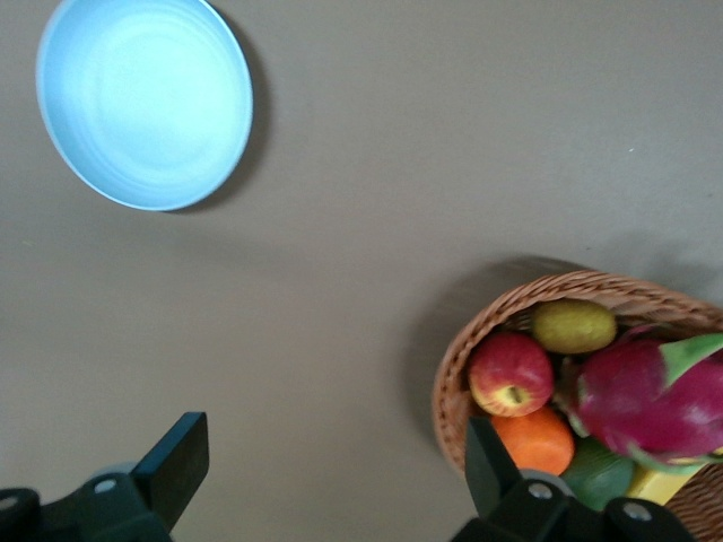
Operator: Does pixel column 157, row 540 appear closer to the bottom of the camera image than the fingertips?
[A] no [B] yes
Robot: [B]
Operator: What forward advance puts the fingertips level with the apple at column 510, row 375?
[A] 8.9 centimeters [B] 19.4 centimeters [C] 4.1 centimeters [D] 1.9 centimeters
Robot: [B]
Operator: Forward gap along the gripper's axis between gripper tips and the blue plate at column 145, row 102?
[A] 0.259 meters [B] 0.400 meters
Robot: [A]
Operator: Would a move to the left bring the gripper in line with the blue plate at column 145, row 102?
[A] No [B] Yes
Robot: [B]
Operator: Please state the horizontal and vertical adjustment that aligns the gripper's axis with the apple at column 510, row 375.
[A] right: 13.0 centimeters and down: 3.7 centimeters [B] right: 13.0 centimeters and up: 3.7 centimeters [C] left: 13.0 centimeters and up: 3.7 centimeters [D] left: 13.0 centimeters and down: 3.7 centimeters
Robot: [A]
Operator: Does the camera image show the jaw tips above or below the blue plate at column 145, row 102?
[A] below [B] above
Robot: [A]
